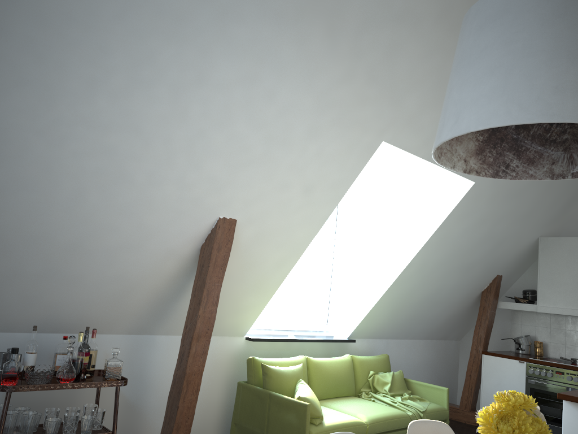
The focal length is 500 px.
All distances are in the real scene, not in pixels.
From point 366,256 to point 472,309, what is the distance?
2.08 metres

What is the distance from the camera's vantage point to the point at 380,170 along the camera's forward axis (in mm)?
4645

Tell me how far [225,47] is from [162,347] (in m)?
2.44

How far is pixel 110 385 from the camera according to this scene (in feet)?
10.3

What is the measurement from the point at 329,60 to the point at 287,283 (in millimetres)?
24051

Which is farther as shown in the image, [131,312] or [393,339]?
[393,339]

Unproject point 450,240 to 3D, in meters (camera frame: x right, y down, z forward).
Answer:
(1.68, 0.24, 5.20)

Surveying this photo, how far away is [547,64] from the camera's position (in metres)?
1.47

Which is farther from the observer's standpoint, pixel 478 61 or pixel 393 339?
pixel 393 339

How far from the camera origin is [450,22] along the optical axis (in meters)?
3.34

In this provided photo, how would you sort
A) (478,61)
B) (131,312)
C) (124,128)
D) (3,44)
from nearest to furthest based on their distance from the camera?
(478,61), (3,44), (124,128), (131,312)

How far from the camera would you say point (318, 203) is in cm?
387

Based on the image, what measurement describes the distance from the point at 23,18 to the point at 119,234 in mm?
1391

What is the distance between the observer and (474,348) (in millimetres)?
6339

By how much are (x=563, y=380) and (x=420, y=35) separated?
4.22m

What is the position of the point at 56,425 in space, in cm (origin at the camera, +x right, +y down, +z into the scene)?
(-139, 124, 299)

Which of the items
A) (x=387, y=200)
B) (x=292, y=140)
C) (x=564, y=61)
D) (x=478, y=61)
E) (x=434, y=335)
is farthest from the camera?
(x=434, y=335)

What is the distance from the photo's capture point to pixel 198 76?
108 inches

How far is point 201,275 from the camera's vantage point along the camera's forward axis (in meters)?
3.52

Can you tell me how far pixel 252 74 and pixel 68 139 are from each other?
107cm

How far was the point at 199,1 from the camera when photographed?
2502 millimetres

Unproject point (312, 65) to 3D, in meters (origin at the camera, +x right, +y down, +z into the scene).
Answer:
(0.15, -0.92, 3.05)
